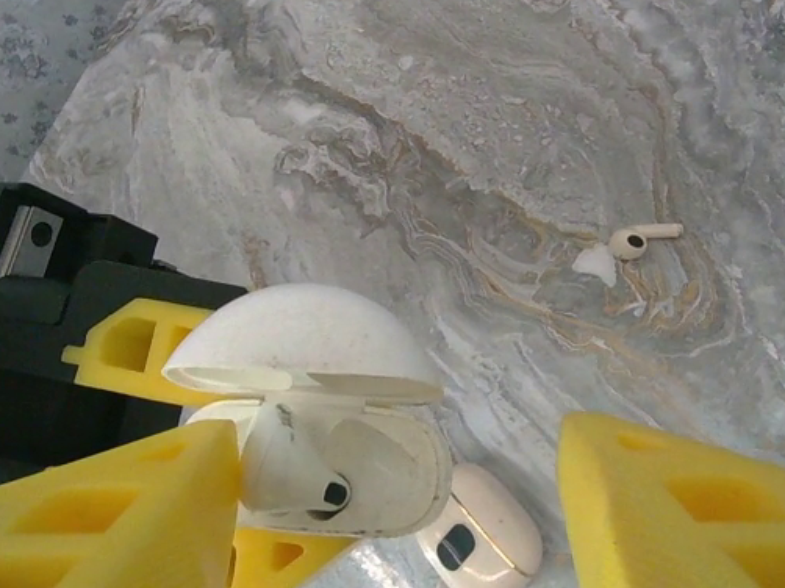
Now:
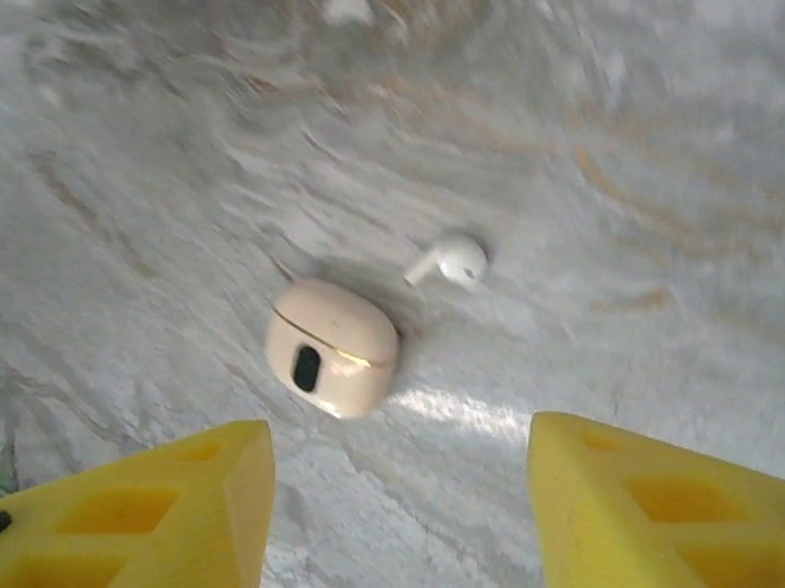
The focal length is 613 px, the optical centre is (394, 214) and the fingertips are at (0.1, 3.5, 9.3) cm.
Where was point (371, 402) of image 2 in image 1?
out of view
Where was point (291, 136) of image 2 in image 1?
[504, 340]
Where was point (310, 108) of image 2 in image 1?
[530, 326]
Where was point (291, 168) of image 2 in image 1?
[493, 365]
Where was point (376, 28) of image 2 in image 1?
[615, 294]
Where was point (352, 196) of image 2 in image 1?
[541, 414]
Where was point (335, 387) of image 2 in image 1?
[476, 575]
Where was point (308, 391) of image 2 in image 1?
[450, 570]
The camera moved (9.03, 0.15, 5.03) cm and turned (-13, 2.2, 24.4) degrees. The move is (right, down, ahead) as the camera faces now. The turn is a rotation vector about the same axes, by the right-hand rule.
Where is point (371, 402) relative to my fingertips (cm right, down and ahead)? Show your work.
Same point in image 1: out of view, so can't triangulate
Depth by eye ≈ 22.3 cm
Right of the camera = (x - centre x) × depth / focal length = (371 - 394) × 22.3 / 613 = -0.8 cm
Down from the camera = (y - centre y) × depth / focal length = (402 - 214) × 22.3 / 613 = 6.8 cm
Offset = (right, down, depth) - fingertips = (-0.8, 6.8, 22.3) - (0.1, 3.5, 9.3) = (-0.9, 3.3, 13.0) cm
Would closing now pinch that exact spot? no
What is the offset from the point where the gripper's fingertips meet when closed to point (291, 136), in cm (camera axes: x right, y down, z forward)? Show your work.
Same point in image 1: (504, 340)
Lens distortion: small
Without the rotation = (504, 340) rotated by (13, -2.2, -24.4) degrees = (492, 152)
Disparity in x = 492 - 291 = 201 px
Pixels from centre = 492 - 394 = 98 px
Depth = (focal length × move right - pixels from centre × move ahead) / disparity = (613 × 9.03 - 98 × 5.03) / 201 = (5535.39 - 492.94) / 201 = 5042.45 / 201 = 25.1 cm
Right of the camera = (x - centre x) × depth / focal length = (291 - 394) × 25.1 / 613 = -4.2 cm
Down from the camera = (y - centre y) × depth / focal length = (136 - 214) × 25.1 / 613 = -3.2 cm
Offset = (right, down, depth) - fingertips = (-4.2, -3.2, 25.1) - (0.1, 3.5, 9.3) = (-4.3, -6.7, 15.8) cm
Would closing now pinch that exact spot? no
